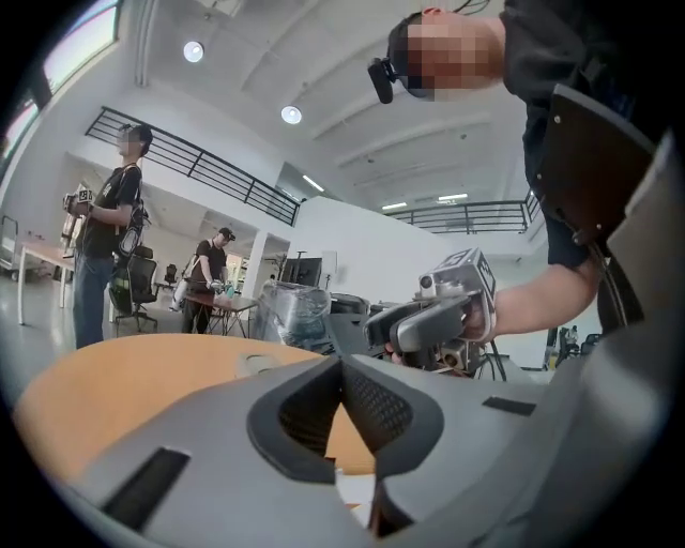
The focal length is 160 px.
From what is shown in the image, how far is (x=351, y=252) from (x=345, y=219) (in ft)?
3.043

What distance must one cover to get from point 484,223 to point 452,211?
1037 millimetres

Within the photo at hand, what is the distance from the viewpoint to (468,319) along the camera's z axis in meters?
0.154

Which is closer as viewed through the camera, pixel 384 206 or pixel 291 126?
pixel 291 126

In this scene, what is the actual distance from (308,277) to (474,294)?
345.2 centimetres

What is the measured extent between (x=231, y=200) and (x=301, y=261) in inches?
104.38

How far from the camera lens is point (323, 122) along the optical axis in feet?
14.593

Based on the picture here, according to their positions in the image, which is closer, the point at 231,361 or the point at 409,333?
the point at 409,333

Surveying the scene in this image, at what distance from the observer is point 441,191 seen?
6.260m

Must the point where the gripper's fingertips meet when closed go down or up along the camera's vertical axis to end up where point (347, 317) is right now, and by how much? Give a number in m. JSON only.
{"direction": "down", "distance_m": 0.317}

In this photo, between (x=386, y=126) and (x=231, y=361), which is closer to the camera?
(x=231, y=361)

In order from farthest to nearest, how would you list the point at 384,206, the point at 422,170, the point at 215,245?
the point at 384,206, the point at 422,170, the point at 215,245

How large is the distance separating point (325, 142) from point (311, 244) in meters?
4.408

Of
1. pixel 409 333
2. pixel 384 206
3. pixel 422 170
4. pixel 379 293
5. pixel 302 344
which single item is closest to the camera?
pixel 409 333

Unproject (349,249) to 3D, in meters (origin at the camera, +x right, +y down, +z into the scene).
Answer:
(0.179, -0.462, 3.546)

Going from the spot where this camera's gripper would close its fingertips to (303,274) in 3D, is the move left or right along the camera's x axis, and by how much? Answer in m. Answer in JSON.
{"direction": "left", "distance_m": 0.869}

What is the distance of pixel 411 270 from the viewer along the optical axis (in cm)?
260.7

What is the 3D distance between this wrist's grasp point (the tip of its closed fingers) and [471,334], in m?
0.153

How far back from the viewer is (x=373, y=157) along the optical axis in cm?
560.9

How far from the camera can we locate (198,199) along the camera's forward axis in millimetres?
3025

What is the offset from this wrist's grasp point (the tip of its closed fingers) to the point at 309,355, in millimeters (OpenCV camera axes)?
(-182, 418, 709)

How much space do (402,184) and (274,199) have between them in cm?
557.5

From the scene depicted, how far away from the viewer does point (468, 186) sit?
5410 mm

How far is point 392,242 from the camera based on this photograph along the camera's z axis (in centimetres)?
295.6

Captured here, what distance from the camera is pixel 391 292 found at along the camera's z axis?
8.948 feet

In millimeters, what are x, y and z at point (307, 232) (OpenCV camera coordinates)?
(-1002, -1130, 4663)

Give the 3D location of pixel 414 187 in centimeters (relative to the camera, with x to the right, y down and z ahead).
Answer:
(340.4, -385.4, 662.4)
